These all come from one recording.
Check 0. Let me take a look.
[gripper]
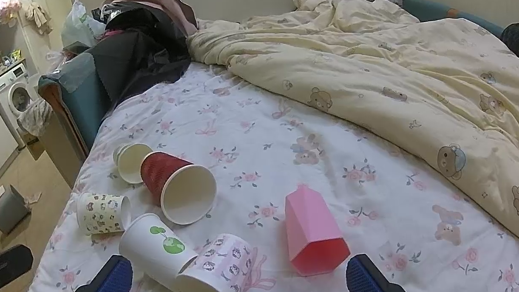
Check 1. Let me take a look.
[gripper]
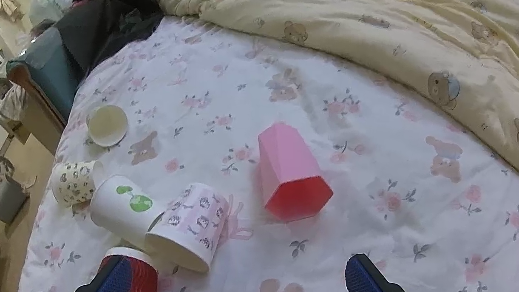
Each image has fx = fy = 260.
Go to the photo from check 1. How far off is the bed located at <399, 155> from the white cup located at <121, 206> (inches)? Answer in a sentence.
As the crow flies, the white cup located at <121, 206> to the bed located at <399, 155> is 12.2 inches.

